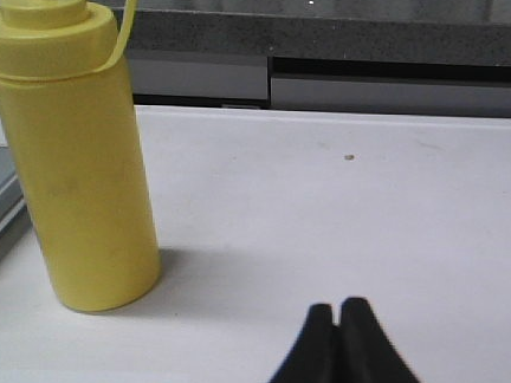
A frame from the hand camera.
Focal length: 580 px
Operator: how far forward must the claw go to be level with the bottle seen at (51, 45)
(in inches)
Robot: Still 6.3 in.
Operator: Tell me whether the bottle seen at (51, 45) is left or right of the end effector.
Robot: That's left.
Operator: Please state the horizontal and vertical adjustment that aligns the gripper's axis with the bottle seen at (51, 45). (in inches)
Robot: Go 5.1 in to the left and 1.5 in up.
